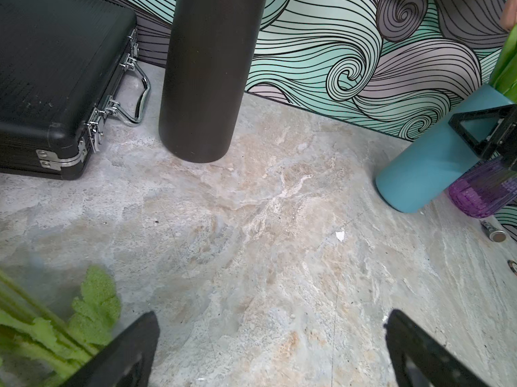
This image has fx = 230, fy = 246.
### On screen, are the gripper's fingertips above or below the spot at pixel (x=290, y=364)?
Above.

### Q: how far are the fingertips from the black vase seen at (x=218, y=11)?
Around 232 mm.

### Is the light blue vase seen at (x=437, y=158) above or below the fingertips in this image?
Above.

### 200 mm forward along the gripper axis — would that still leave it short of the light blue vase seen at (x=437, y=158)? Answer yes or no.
Yes.

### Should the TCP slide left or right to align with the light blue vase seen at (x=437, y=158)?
Right.

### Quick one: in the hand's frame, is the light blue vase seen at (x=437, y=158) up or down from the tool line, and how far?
41 mm down.

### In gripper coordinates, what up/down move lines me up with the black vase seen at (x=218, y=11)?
129 mm up.

